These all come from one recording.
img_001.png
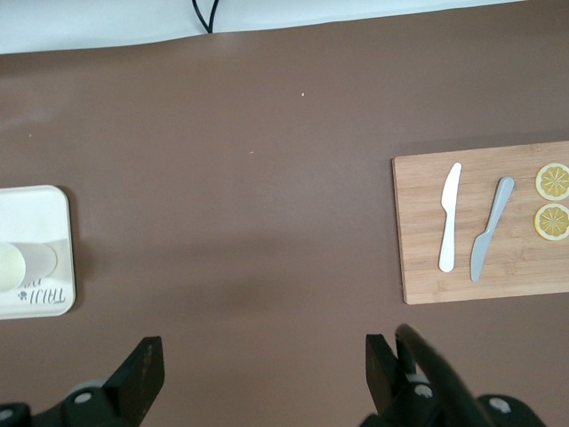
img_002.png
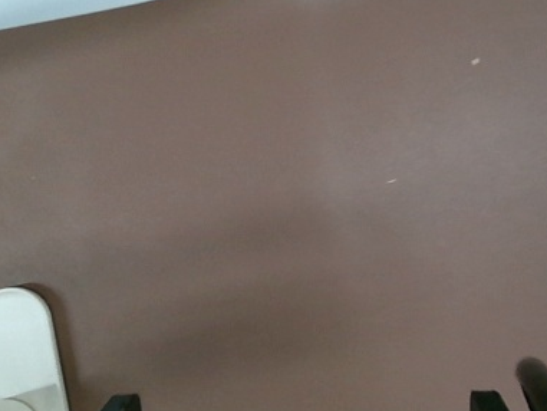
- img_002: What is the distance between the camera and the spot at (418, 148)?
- about 47.1 cm
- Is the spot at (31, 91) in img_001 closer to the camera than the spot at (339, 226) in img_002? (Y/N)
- N
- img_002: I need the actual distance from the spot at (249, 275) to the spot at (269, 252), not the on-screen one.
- about 2.7 cm
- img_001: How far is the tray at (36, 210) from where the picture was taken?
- about 58.3 cm
